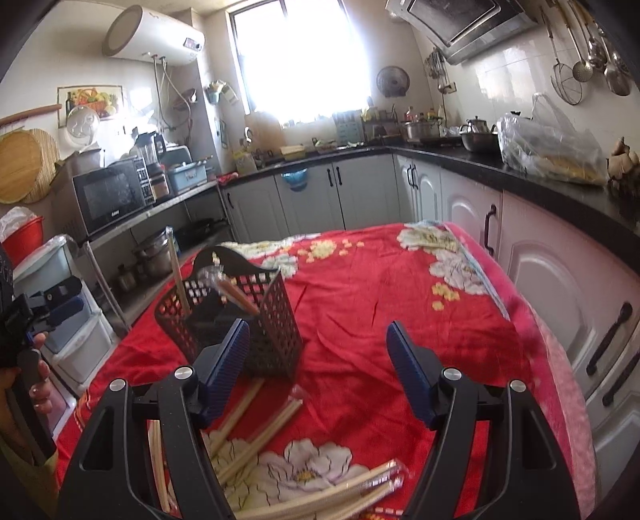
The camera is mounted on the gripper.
### Tell me which of the spot at pixel (165, 224) and the spot at pixel (263, 237) sits nearer to the lens.
the spot at pixel (165, 224)

### I want to know how far the spot at pixel (478, 231) is from the camera.
54.7 centimetres

### whats closer to the camera the spot at pixel (287, 412) or the spot at pixel (390, 179)
the spot at pixel (287, 412)

